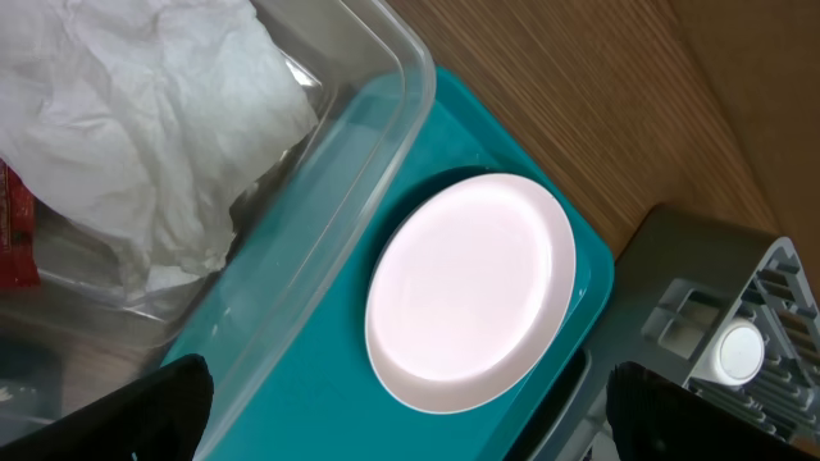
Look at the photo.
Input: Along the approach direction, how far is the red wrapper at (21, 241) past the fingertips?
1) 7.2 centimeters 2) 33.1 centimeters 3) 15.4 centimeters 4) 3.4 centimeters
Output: 1
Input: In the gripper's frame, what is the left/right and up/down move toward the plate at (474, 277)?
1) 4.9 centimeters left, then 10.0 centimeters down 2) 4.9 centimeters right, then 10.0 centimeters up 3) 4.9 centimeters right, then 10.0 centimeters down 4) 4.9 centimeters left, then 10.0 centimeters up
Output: 3
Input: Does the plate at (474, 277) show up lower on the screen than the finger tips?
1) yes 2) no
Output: 2
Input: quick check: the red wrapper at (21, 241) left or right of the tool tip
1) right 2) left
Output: 2
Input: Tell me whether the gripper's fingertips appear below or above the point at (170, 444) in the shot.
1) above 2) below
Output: 1
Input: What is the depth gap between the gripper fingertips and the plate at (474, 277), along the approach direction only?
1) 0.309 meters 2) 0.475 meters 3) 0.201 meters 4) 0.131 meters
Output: 3
